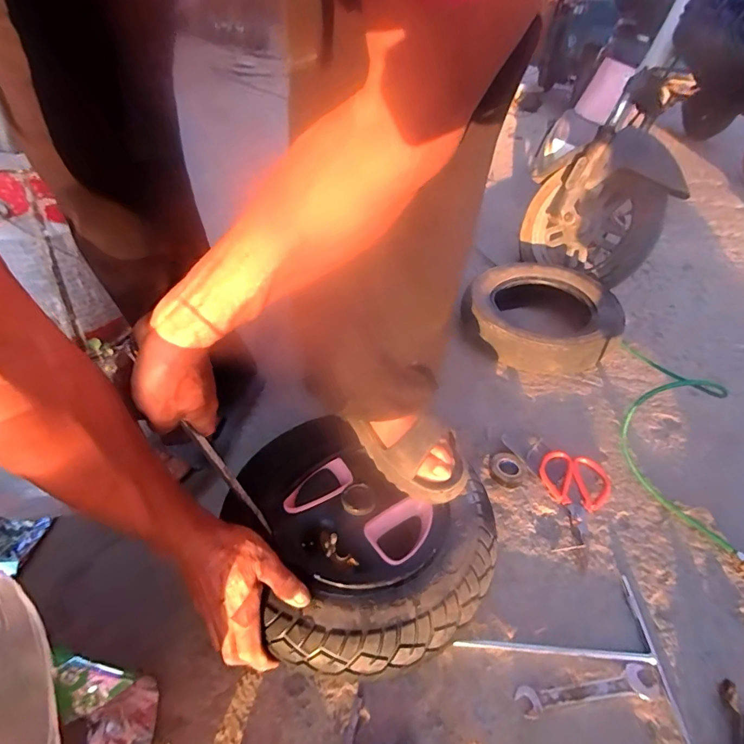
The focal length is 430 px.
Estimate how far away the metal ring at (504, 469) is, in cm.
69.2
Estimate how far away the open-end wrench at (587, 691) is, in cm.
47.3
